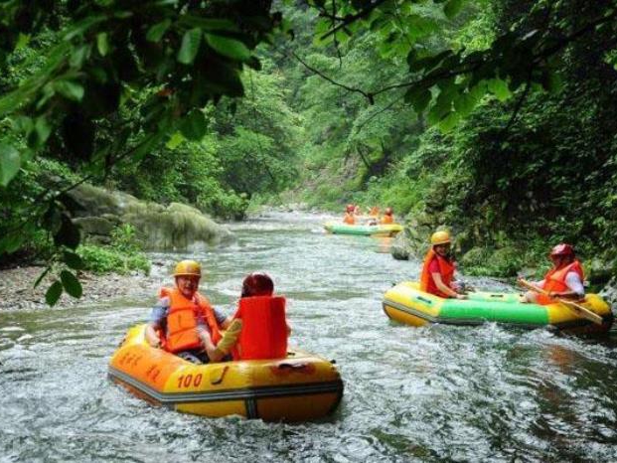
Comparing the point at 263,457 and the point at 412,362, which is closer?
the point at 263,457

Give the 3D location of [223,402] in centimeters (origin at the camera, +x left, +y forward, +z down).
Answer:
(66, 516, 132)

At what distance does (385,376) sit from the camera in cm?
668

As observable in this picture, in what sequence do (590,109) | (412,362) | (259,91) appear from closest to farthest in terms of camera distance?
(412,362), (590,109), (259,91)

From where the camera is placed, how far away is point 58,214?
7.00 feet

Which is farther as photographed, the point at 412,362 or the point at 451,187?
the point at 451,187

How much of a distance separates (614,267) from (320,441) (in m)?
6.91

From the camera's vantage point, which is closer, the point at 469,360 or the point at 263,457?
the point at 263,457

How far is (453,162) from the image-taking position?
14390 mm

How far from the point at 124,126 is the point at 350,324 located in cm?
719

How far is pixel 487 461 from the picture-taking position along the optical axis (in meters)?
4.55

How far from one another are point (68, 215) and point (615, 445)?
422 centimetres

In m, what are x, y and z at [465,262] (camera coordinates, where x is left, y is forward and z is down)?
(-3.29, 13.97, 0.66)

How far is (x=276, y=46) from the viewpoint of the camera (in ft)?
7.94

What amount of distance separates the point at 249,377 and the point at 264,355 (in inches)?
10.3

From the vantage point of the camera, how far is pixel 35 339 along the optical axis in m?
8.02

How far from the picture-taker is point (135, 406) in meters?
5.70

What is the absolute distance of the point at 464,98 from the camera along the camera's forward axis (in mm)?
2793

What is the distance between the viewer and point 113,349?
7.81 meters

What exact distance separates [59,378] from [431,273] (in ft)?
16.6

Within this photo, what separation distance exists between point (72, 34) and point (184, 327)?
15.7 feet

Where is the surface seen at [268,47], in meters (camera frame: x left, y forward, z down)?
(0.15, 2.55, -0.70)

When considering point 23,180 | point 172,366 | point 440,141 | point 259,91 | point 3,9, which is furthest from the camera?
point 259,91
